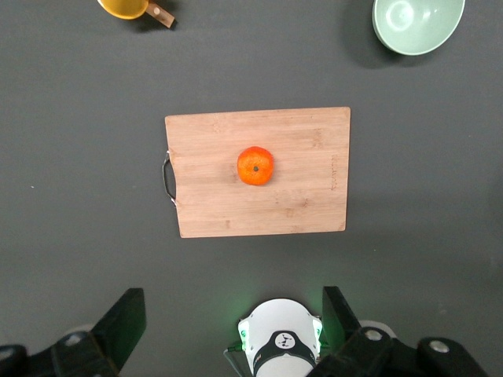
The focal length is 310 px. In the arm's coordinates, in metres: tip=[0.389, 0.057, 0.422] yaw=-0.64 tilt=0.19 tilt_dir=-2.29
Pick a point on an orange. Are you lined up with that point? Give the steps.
Orange: at (255, 161)
Going straight down, the gripper lands at: (250, 171)
Gap right in the picture ≈ 0.009 m
Gap up in the picture ≈ 0.016 m
Picture right, in the arm's axes = (cos(yaw), sin(yaw)) = (cos(-0.64), sin(-0.64)) = (0.802, -0.597)
Picture up, in the arm's axes = (-sin(yaw), cos(yaw)) = (0.597, 0.802)
Move = gap right × picture right + gap up × picture up = 0.009 × (0.802, -0.597) + 0.016 × (0.597, 0.802) = (0.017, 0.007) m
Goal = tip + move = (0.389, 0.057) + (0.017, 0.007) = (0.406, 0.064) m
Length of the move = √(0.017² + 0.007²) = 0.018 m
Lined up (within 0.02 m)? 0.018 < 0.02, so yes
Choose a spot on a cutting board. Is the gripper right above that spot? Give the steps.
Cutting board: at (304, 196)
Going straight down, the gripper lands at: (250, 171)
Gap right in the picture ≈ 0.101 m
Gap up in the picture ≈ -0.063 m
Picture right, in the arm's axes = (cos(yaw), sin(yaw)) = (cos(-0.64), sin(-0.64)) = (0.802, -0.597)
Picture up, in the arm's axes = (-sin(yaw), cos(yaw)) = (0.597, 0.802)
Move = gap right × picture right + gap up × picture up = 0.101 × (0.802, -0.597) + (-0.063) × (0.597, 0.802) = (0.043, -0.111) m
Goal = tip + move = (0.389, 0.057) + (0.043, -0.111) = (0.432, -0.054) m
Length of the move = √(0.043² + (-0.111)²) = 0.119 m
Lined up (within 0.02 m)? 0.119 ≥ 0.02, so no
